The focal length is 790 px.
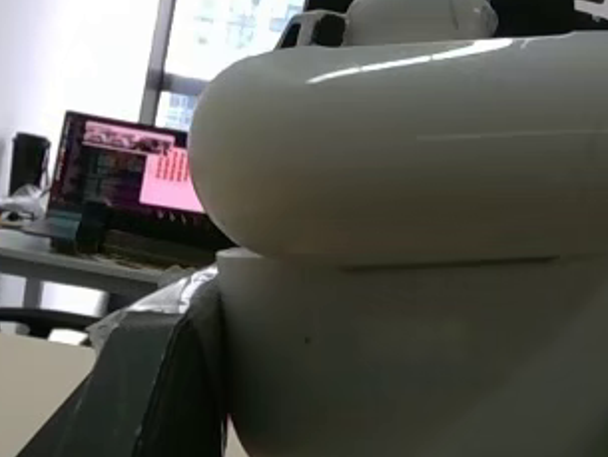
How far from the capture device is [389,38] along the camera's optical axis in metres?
0.148

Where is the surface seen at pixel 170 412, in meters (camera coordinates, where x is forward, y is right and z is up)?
(0.072, -0.012, -0.017)

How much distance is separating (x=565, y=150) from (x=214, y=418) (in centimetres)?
4.7

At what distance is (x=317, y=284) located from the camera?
0.087 m

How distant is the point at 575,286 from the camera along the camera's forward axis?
0.085m

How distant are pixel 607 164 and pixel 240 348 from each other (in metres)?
0.045

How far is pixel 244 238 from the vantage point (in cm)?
8.3

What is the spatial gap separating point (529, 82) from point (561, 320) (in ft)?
0.089

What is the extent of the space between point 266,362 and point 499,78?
0.040 m

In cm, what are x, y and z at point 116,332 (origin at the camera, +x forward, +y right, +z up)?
(8.0, -1.9, -1.1)

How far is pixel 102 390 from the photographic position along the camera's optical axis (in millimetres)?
71

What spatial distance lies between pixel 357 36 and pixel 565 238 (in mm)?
88

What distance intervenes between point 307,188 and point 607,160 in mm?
29

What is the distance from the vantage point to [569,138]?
2.90 inches

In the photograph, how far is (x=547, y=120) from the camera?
0.242 feet

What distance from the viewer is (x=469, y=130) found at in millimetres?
74

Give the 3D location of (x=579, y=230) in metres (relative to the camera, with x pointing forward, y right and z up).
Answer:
(0.079, 0.028, 0.000)

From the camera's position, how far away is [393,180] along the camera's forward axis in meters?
0.075
